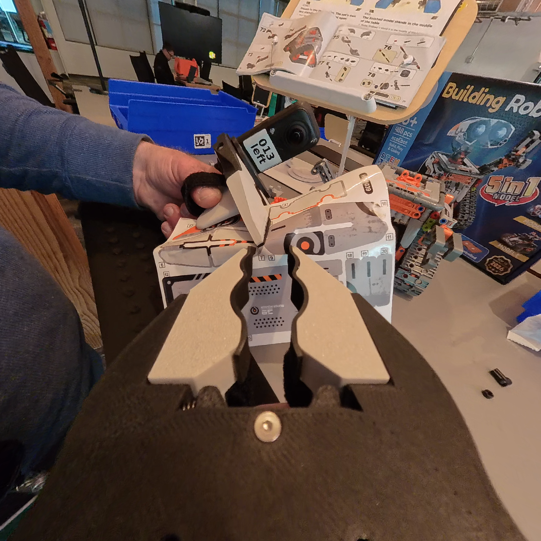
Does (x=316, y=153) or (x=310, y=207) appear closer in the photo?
(x=310, y=207)

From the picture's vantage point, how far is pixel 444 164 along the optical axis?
38.3 centimetres

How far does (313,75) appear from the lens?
1.342ft

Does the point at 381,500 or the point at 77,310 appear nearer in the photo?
the point at 381,500

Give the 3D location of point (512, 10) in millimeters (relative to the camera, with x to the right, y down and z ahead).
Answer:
(4611, -4971, 4331)

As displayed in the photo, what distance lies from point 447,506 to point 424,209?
283 millimetres

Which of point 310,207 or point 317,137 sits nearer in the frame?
point 310,207

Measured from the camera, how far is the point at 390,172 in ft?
0.971

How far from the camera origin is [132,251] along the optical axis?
0.830ft

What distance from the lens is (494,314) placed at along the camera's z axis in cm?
30.1

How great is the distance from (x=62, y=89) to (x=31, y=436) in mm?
2946

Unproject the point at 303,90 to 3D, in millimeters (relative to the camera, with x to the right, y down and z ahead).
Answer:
(60, -329, 414)

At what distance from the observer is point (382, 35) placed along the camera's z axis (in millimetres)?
387

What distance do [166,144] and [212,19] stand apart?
6.955 meters

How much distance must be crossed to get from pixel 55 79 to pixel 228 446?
3153 millimetres

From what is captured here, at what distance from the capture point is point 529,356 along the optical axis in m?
0.259

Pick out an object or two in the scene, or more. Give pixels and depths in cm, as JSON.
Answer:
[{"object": "instruction booklet", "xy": [336, 50], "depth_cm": 40.4}, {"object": "brick-built robot model", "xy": [424, 222], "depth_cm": 26.3}, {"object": "sticker sheet", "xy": [322, 234], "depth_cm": 14.3}, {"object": "worktop", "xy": [456, 336], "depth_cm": 26.4}]

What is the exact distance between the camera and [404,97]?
14.16 inches
